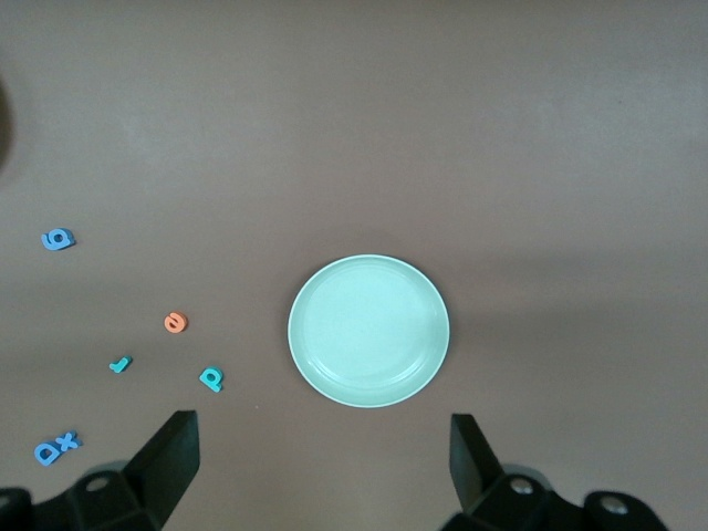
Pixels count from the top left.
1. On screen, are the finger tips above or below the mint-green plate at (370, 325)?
In the photo, the finger tips are below the mint-green plate at (370, 325).
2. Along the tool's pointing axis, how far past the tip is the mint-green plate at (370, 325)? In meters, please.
About 0.379m, forward only.
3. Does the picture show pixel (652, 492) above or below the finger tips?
Pixel (652, 492) appears below the finger tips in the picture.
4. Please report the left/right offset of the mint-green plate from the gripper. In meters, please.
Best guess: 0.031m right.
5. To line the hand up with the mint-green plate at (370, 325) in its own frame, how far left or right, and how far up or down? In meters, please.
The gripper should go 0.031m right and 0.059m down.
